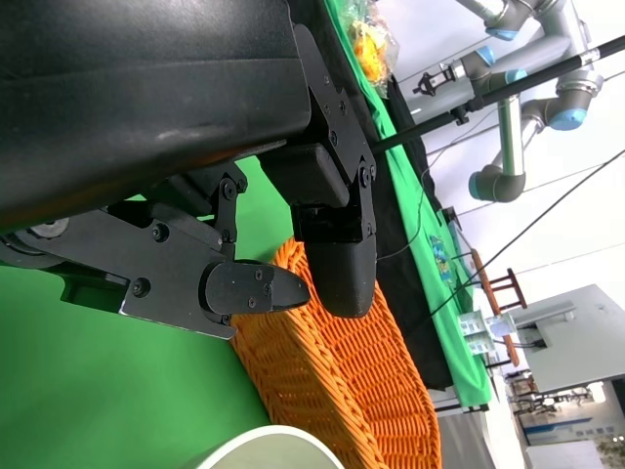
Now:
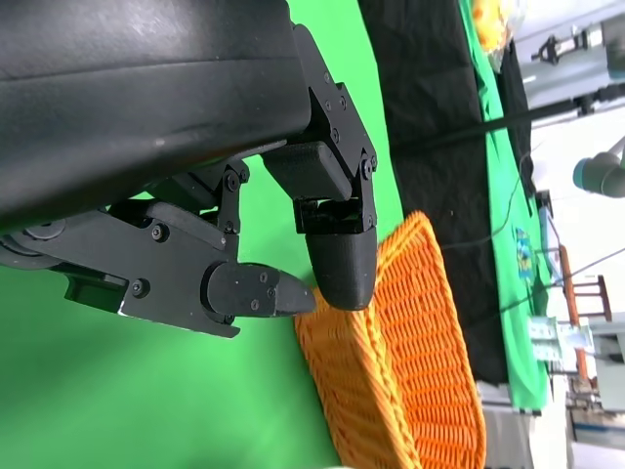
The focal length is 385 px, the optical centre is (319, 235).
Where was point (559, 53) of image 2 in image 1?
[434, 85]
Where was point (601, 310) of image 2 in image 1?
[516, 299]
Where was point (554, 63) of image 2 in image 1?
[432, 94]
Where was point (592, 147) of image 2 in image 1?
[479, 164]
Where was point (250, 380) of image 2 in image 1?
[182, 385]
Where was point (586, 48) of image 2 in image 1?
[454, 79]
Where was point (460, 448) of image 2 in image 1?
[415, 437]
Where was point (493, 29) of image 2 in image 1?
[374, 63]
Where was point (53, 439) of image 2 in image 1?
out of view
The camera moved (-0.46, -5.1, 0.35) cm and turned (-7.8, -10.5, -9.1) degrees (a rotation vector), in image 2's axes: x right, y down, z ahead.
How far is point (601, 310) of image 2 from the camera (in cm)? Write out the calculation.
In image 1: (516, 299)
Lens distortion: small
With the camera's turn undone = (516, 299) rotated by (7.8, 10.5, 9.1) degrees = (600, 290)
Disparity in y = 290 − 310 = -20 px
Pixels from centre = 290 − 235 = 55 px
Depth = (focal length × move down − pixels from centre × move ahead) ÷ disparity = (385 × (-5.1) − 55 × 0.35) ÷ (-20) = (-1963.5 − 19.25) ÷ (-20) = -1982.75 ÷ (-20) = 99.1 cm
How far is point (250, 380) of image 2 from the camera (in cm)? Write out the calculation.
In image 1: (182, 385)
Lens distortion: small
With the camera's turn undone = (182, 385) rotated by (7.8, 10.5, 9.1) degrees = (245, 306)
Disparity in y = 306 − 380 = -74 px
Pixels from centre = 306 − 235 = 71 px
Depth = (focal length × move down − pixels from centre × move ahead) ÷ disparity = (385 × (-5.1) − 71 × 0.35) ÷ (-74) = (-1963.5 − 24.85) ÷ (-74) = -1988.35 ÷ (-74) = 26.9 cm
